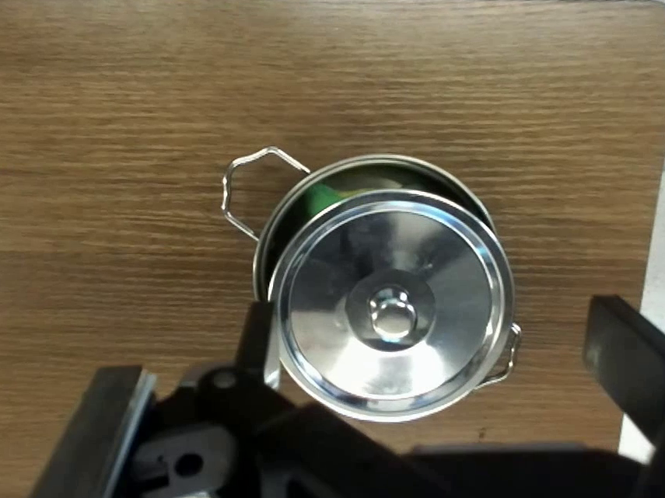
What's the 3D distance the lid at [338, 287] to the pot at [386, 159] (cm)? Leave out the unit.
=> 5.4
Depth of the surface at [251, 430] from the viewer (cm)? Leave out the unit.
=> 9.5
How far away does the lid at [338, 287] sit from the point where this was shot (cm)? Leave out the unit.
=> 22.6
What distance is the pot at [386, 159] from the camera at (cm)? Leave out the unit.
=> 22.0
